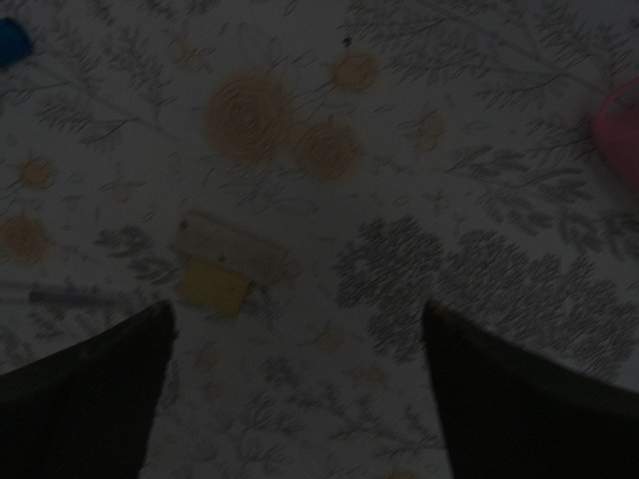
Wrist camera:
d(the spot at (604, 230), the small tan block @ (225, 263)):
0.18 metres
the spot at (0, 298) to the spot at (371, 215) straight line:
0.20 metres
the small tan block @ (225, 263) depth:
0.23 metres
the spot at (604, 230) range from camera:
0.23 metres
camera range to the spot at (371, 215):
0.23 metres
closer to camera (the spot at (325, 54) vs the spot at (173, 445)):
the spot at (325, 54)
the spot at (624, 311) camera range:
0.23 metres
